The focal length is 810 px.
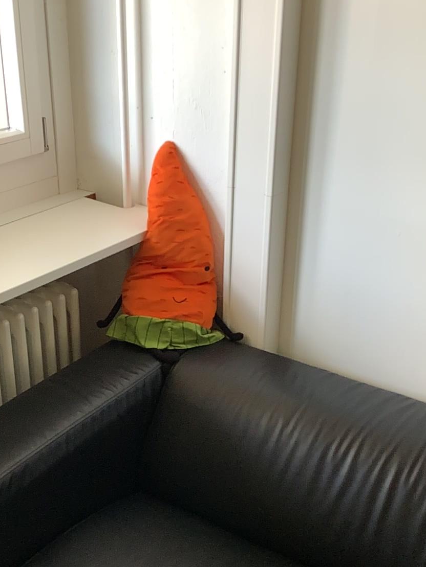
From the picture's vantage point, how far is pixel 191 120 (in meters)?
1.97

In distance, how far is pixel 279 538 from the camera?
1.72m

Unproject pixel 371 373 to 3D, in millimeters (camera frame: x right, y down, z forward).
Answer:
(371, 212, 1924)

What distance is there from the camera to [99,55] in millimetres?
2046

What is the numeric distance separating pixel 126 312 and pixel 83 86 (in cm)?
63

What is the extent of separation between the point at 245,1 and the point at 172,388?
2.82 feet

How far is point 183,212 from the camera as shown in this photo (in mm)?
1968

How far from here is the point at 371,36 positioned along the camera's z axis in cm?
166

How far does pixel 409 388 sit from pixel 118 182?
894mm

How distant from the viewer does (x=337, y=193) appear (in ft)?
5.99

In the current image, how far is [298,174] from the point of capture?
1880mm

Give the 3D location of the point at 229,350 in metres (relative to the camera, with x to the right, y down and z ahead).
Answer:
(0.04, 0.17, 2.03)

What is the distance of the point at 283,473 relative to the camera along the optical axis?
5.64ft

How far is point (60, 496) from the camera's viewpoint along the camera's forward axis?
1.73 meters

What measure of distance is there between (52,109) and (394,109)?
96 centimetres

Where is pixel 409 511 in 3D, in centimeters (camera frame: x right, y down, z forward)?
(38, 44, 159)
